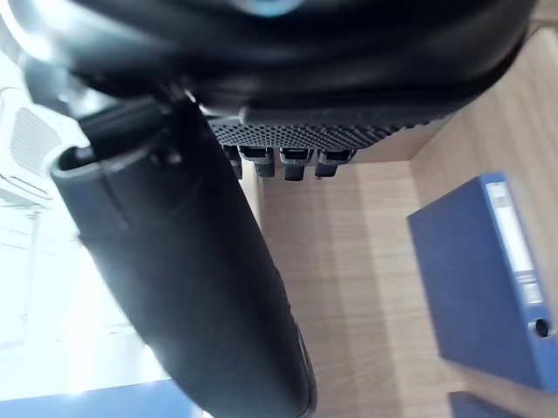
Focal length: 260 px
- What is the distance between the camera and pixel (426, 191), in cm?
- The camera is 59.4 centimetres from pixel (426, 191).
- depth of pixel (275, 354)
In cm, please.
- Around 7.7 centimetres.
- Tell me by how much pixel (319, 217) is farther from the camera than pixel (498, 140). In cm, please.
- By about 19.4 centimetres.
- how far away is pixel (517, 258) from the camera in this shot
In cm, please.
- 33.4 centimetres.
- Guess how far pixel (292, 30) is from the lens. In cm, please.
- About 4.5 centimetres from the camera.
